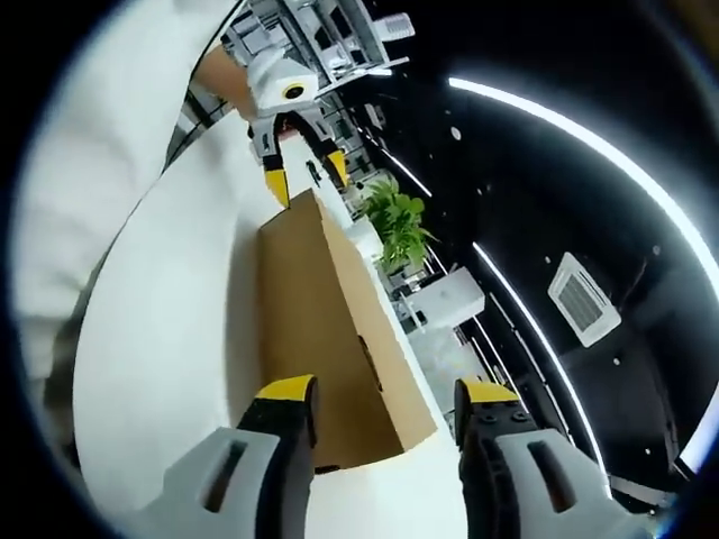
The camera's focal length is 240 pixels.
Q1. Check whether the point at (x=448, y=100) lies at a greater depth than the point at (x=296, y=393). True or false?
A1. True.

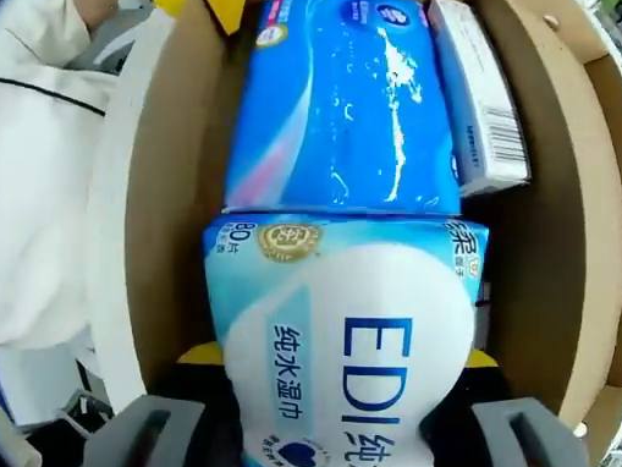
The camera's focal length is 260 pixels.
Q2. Check whether the point at (x=352, y=408) lies at a greater depth than the point at (x=460, y=34). True or false?
A2. False.

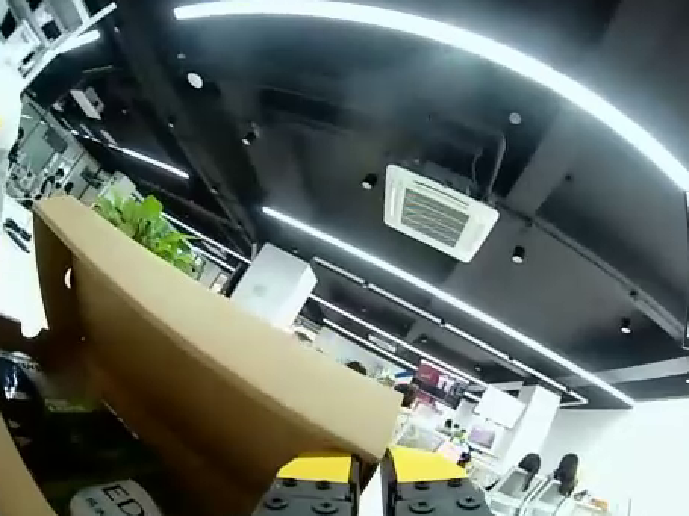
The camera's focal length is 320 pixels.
Q3. Check whether the point at (x=400, y=254) lies at a greater depth than the point at (x=218, y=258). True or false?
A3. False.

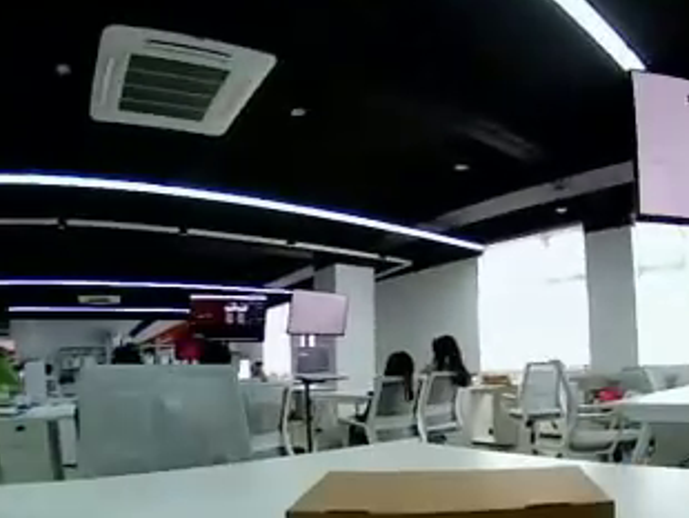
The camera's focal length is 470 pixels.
Q4. Check whether the point at (x=214, y=210) lies at a greater depth than the point at (x=216, y=165). True or false?
A4. True.

